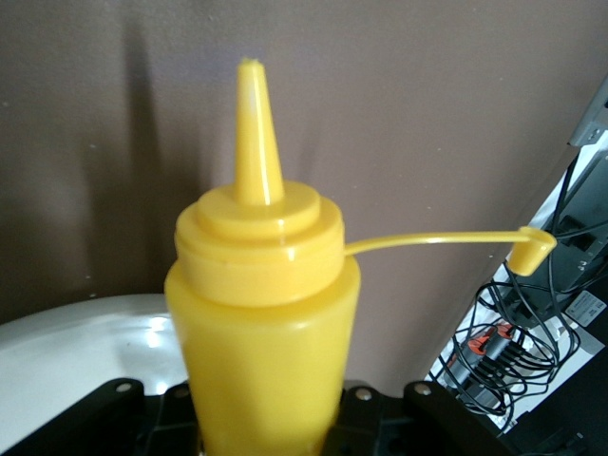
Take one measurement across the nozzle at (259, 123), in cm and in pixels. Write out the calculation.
True size ≈ 2.8 cm
Edge pixels: (259, 62), (259, 205)
Apparent size = 205 − 62 = 143 px
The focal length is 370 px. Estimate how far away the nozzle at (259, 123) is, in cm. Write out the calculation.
Depth = focal length × true size / apparent size = 370 × 2.8 / 143 = 7.2 cm
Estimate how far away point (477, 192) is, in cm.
29.3
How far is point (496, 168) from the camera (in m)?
0.287
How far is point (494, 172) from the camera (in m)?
0.288
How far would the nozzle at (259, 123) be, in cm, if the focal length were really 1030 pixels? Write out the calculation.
Depth = focal length × true size / apparent size = 1030 × 2.8 / 143 = 20.2 cm
